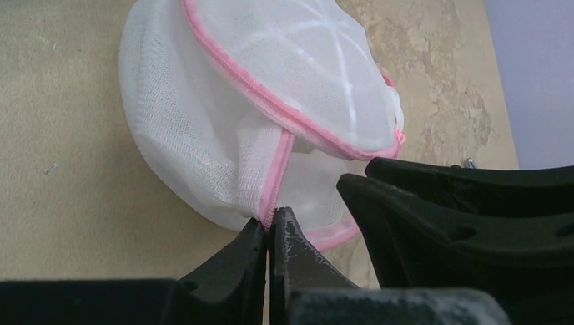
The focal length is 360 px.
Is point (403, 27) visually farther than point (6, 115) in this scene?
Yes

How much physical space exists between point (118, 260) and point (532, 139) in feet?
1.950

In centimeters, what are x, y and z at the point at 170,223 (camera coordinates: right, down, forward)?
(-6.4, 3.3, 19.9)

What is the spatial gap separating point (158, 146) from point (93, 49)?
92 mm

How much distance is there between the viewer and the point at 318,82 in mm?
153

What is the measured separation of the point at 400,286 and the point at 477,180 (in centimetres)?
5.5

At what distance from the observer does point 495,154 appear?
492 millimetres

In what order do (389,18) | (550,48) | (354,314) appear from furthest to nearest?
1. (550,48)
2. (389,18)
3. (354,314)

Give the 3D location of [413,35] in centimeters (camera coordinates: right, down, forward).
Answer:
(13.8, -13.9, 38.4)

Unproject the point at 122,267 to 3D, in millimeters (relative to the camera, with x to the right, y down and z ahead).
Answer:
(-83, 53, 182)

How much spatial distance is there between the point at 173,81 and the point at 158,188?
0.257 ft

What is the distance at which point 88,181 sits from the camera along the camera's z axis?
0.176 meters

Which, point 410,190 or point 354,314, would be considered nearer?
point 354,314

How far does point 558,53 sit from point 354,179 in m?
0.513

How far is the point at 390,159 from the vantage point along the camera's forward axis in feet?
0.583

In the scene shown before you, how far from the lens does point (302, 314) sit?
33mm

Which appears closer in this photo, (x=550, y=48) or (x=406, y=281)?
(x=406, y=281)

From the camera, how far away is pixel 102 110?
0.599 feet

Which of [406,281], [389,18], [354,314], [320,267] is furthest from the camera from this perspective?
[389,18]

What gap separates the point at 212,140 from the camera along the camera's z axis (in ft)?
0.436

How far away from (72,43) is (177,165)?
10.2 centimetres

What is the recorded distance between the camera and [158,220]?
0.195 m

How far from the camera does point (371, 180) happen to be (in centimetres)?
16.1
